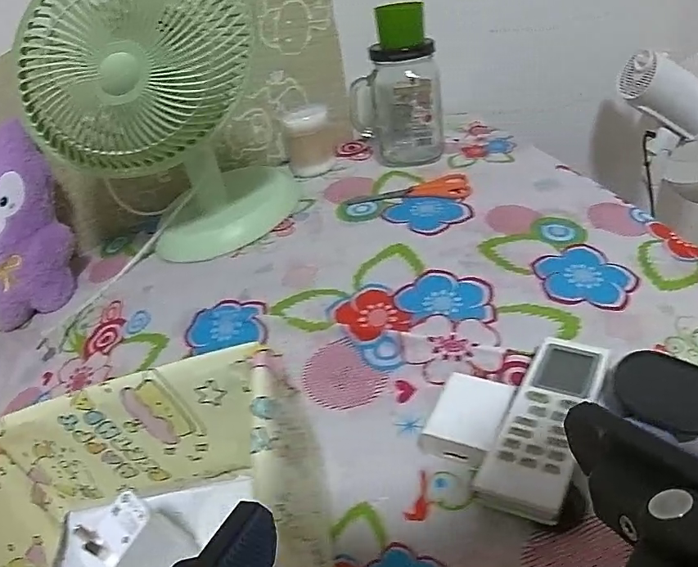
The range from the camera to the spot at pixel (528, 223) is 43.0 cm.
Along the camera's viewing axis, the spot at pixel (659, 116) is 63.2 cm out.
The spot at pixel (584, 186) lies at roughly 47.1 cm from the camera.
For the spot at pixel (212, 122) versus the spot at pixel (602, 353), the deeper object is the spot at pixel (212, 122).
